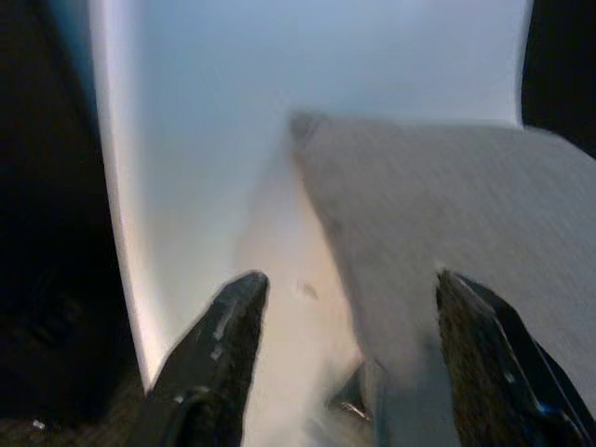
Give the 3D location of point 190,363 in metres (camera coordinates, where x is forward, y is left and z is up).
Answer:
(0.073, 0.021, -0.027)

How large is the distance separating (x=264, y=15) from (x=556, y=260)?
8.97 inches

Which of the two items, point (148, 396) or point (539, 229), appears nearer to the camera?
point (148, 396)

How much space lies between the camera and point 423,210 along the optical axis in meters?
0.230

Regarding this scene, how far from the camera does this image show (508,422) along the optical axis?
0.233ft

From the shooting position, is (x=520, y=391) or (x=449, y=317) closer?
(x=520, y=391)

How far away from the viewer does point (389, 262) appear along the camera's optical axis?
22.1 cm

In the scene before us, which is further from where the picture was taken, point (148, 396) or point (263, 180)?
point (263, 180)

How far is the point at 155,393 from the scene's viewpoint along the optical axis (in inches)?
2.67

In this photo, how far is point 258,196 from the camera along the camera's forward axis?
284 mm

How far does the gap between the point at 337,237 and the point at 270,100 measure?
0.347 ft

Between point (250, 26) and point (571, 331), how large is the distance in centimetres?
24.8

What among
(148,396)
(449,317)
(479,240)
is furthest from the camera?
(479,240)

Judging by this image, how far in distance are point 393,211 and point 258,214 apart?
0.104 meters

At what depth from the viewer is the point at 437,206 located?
0.230 metres

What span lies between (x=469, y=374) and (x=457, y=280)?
0.023 m

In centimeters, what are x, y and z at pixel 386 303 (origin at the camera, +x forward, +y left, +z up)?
(21.0, -4.7, -4.5)

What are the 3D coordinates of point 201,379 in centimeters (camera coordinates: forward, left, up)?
(7.0, 1.8, -2.9)

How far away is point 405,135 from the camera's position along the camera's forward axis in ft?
0.905

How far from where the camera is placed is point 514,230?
8.89 inches

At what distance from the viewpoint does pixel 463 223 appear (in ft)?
0.739

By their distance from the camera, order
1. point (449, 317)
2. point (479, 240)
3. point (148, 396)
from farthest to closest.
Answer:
point (479, 240), point (449, 317), point (148, 396)

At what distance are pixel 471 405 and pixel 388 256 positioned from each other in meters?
0.138
